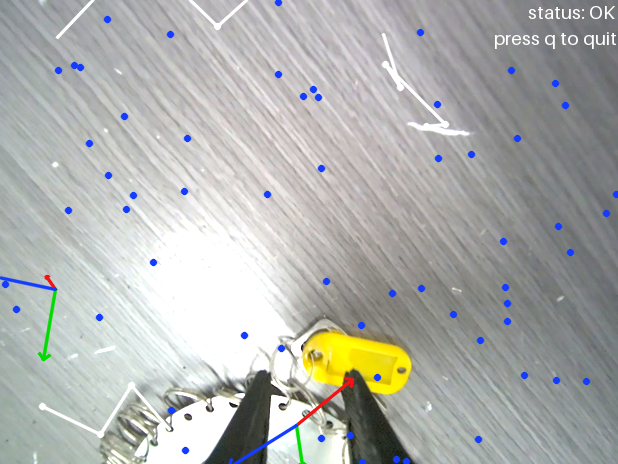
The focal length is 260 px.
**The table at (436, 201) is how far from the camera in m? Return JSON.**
{"value_m": 0.105}

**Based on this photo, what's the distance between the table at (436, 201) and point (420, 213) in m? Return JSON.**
{"value_m": 0.008}

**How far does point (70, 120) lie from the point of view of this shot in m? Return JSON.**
{"value_m": 0.107}

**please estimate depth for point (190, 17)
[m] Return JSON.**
{"value_m": 0.099}

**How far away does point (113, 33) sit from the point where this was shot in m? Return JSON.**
{"value_m": 0.101}

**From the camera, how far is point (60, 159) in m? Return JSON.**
{"value_m": 0.110}

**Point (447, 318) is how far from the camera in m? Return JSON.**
{"value_m": 0.112}

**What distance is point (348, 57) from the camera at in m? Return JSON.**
{"value_m": 0.098}

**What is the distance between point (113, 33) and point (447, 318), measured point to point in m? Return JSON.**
{"value_m": 0.173}

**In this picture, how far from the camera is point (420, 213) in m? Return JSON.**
{"value_m": 0.106}

